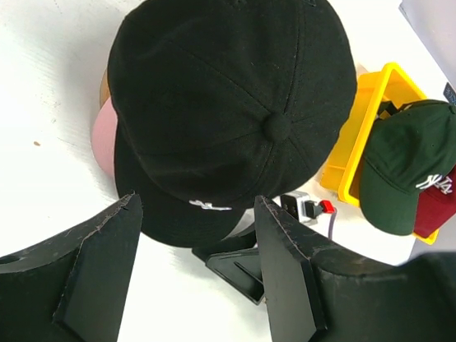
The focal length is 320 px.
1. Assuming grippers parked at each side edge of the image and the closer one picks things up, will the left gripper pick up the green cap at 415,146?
no
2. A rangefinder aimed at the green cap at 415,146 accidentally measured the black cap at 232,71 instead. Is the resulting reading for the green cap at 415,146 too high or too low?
too low
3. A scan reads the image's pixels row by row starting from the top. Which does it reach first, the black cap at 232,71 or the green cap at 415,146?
the black cap
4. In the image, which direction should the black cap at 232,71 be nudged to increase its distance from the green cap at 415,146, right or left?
left
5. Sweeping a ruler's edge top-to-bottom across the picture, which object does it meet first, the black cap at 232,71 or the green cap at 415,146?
the black cap
